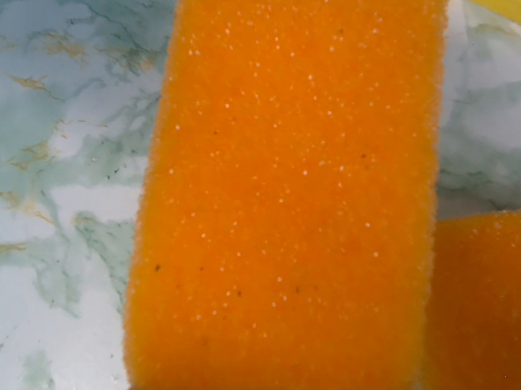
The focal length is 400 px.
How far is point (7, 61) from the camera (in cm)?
20.0
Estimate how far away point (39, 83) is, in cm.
19.6
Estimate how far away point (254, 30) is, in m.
0.105
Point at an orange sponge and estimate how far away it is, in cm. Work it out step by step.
Position in the image: (284, 210)
Endpoints: (140, 207), (432, 247)
Apparent size = √((432 - 140)² + (247 - 207)²) = 295 px
Physical size ≈ 6.9 cm
Distance from the camera = focal length × physical size / apparent size = 400 × 6.9 / 295 = 9.4 cm
